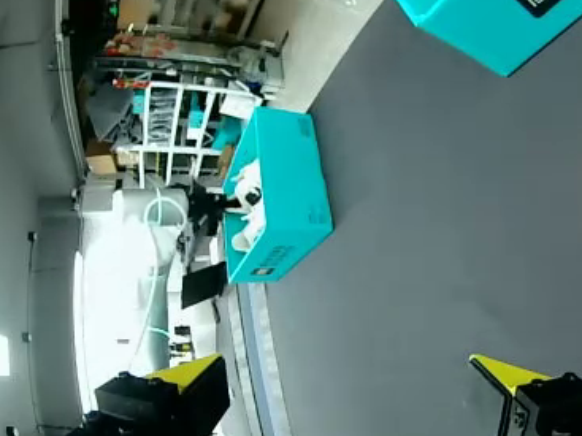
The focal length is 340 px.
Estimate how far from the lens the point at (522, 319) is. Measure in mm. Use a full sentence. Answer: The depth of the point at (522, 319) is 270 mm.
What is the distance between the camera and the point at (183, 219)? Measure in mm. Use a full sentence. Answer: Measured from the camera, the point at (183, 219) is 835 mm away.
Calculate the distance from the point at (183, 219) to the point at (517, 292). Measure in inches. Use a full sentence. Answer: Measured point to point, the point at (183, 219) and the point at (517, 292) are 29.9 in apart.
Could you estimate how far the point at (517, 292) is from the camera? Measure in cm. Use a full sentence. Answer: Relative to the camera, the point at (517, 292) sits at a depth of 27.9 cm.
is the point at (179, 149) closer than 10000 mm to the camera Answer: yes
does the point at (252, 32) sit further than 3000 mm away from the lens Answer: yes
